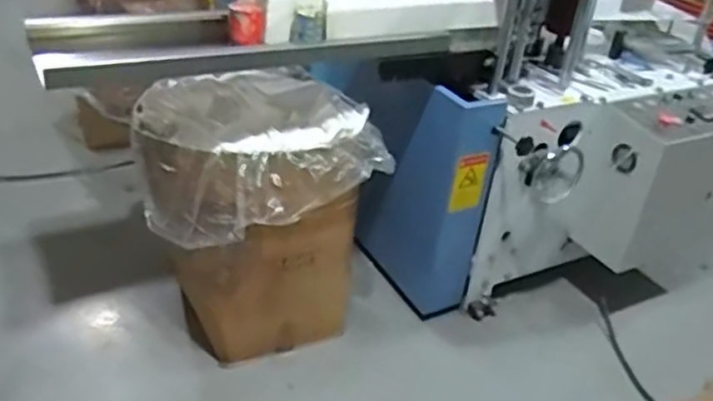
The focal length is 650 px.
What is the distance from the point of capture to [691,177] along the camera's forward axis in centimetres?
193.9

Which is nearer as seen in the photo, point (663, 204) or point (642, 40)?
point (663, 204)

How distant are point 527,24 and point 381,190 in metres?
0.654

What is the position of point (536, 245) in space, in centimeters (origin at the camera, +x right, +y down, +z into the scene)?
(58.8, 14.5, 213.6)

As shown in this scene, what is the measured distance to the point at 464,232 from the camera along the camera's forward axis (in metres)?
1.926

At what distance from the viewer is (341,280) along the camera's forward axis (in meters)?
1.948

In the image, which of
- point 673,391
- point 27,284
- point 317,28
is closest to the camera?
point 317,28

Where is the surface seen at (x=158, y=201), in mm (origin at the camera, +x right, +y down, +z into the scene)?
(-488, 3, 1617)

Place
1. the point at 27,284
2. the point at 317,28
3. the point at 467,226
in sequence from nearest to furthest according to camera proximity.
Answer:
the point at 317,28 < the point at 467,226 < the point at 27,284

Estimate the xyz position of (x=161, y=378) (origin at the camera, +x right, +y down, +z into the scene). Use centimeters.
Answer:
(-53.4, 48.9, 179.2)

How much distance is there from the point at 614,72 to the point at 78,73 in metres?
1.634

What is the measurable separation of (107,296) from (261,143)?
836mm

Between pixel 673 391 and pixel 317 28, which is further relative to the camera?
pixel 673 391

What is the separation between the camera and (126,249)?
7.252 ft

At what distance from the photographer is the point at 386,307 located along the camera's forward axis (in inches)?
85.03

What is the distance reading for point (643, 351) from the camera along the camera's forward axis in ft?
8.233

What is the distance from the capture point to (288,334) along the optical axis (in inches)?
77.96

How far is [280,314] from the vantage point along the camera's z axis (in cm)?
191.0

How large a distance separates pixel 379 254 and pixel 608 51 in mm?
1073

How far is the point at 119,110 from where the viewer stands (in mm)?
2772

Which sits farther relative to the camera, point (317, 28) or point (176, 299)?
point (176, 299)

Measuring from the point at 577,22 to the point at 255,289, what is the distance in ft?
3.842

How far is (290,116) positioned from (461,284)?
2.508ft
